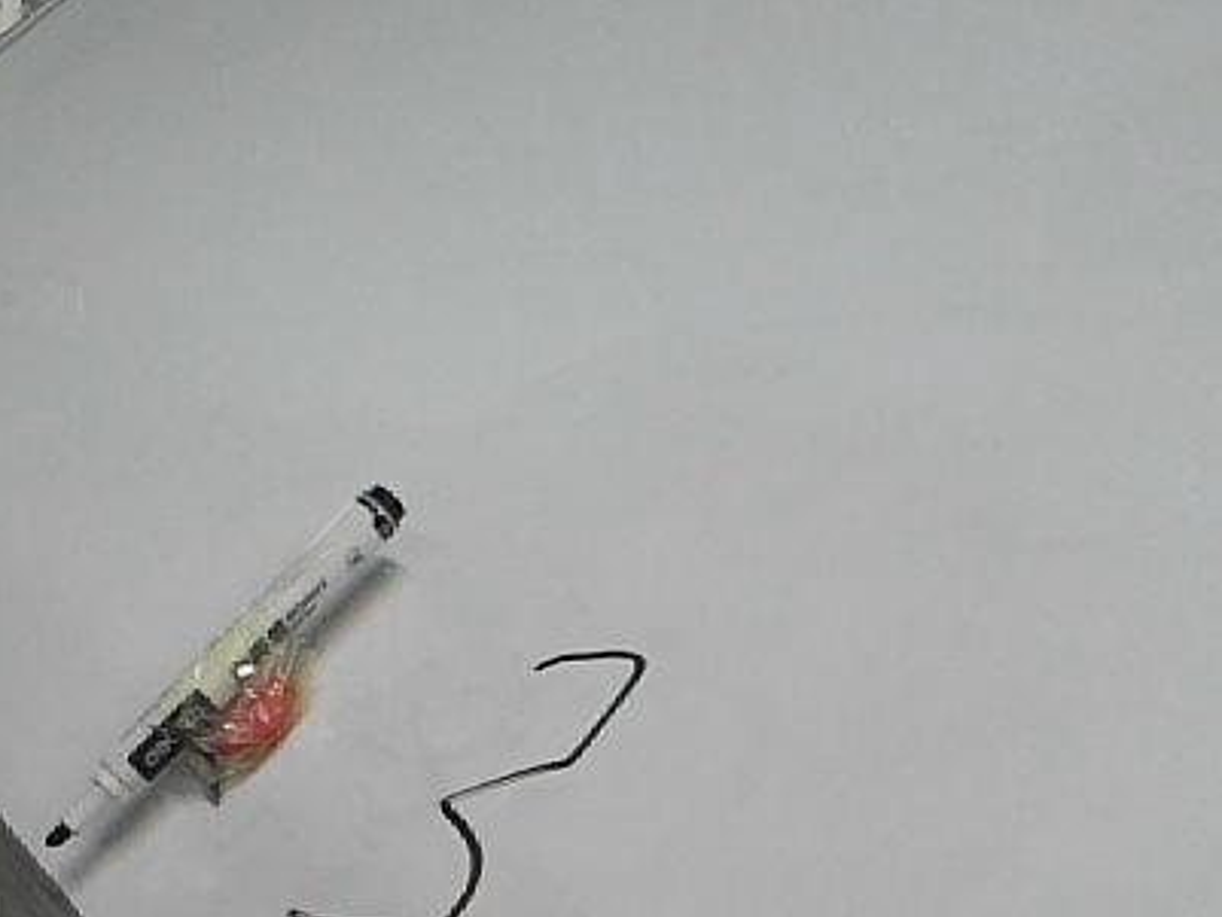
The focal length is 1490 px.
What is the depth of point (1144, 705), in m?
0.316
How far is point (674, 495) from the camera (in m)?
0.415
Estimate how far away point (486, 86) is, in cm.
60.3
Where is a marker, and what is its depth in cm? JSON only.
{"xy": [364, 525], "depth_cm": 43.0}
